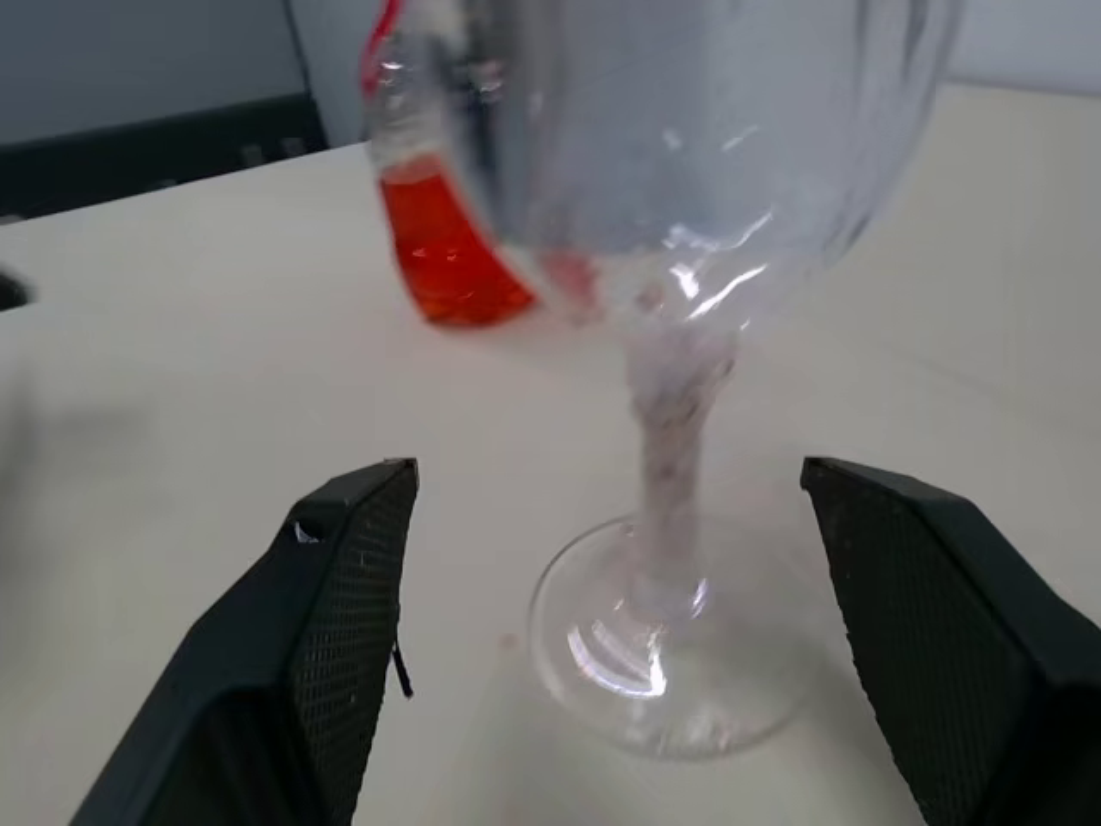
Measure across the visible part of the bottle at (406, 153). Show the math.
Actual size ≈ 11.6 cm
Edges: (364, 59), (484, 324)
Size in the image = sqrt((484 - 364)^2 + (324 - 59)^2) = 291 px
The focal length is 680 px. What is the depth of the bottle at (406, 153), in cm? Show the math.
Depth = focal length * actual size / size in the image = 680 * 11.6 / 291 = 27.1 cm
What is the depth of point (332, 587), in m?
0.07
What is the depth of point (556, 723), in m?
0.15
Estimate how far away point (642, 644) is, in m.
0.17
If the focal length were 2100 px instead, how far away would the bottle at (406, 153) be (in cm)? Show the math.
Depth = focal length * actual size / size in the image = 2100 * 11.6 / 291 = 83.7 cm
